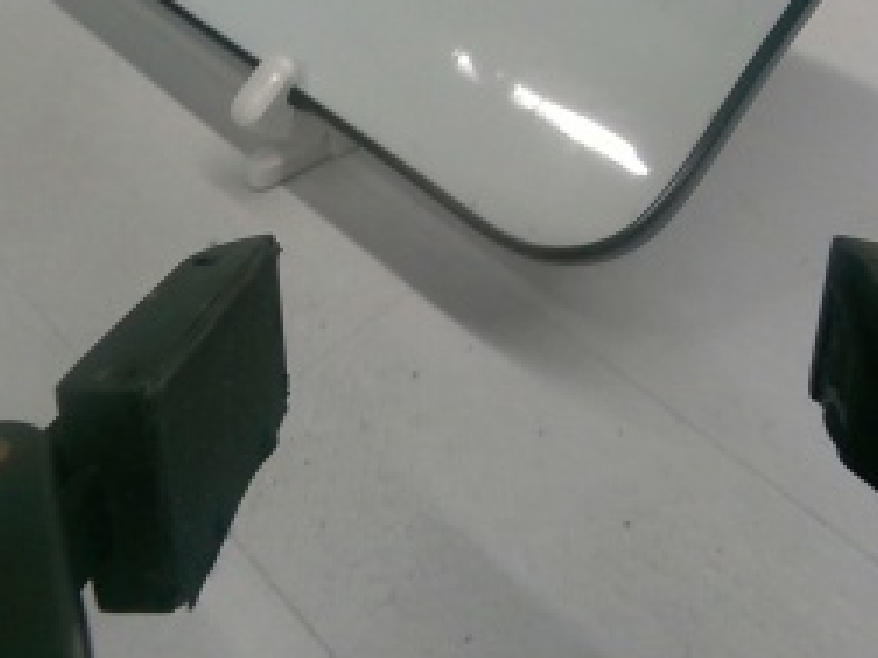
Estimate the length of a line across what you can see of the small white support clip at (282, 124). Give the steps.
Physical span ≈ 3.4 cm
Opposite edges: (257, 68), (303, 170)
Apparent span = sqrt((303 - 257)^2 + (170 - 68)^2) = 112 px
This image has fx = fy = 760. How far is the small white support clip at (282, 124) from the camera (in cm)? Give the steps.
Distance = focal length * physical span / apparent span = 760 * 3.4 / 112 = 23.1 cm
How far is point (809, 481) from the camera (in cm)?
17.7
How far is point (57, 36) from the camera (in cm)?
27.7
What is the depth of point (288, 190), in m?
0.23
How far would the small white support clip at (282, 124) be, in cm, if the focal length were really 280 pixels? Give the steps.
Distance = focal length * physical span / apparent span = 280 * 3.4 / 112 = 8.5 cm
